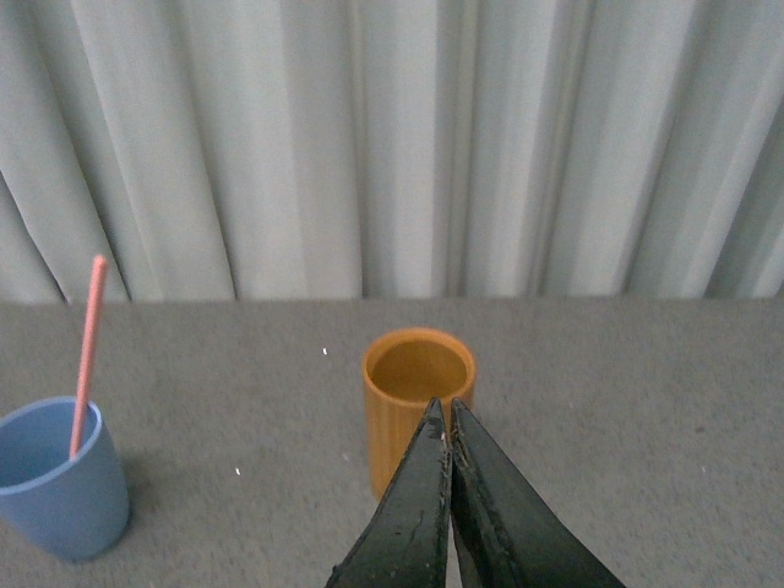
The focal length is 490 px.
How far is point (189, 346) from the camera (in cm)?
56.3
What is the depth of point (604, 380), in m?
0.510
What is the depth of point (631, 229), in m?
0.609
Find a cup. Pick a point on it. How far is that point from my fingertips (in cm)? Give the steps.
Where the fingertips would meet: pixel (430, 409), depth ≈ 10.0 cm
Cup: pixel (66, 505), depth ≈ 31.0 cm
Forward = object depth - fingertip depth = 31.0 - 10.0 = 21.0 cm
Right of the fingertips ≈ -21.7 cm
Down from the fingertips ≈ 10.9 cm
Distance = √(forward² + right² + down²) = √(21.0² + (-21.7)² + 10.9²) = 32.1 cm
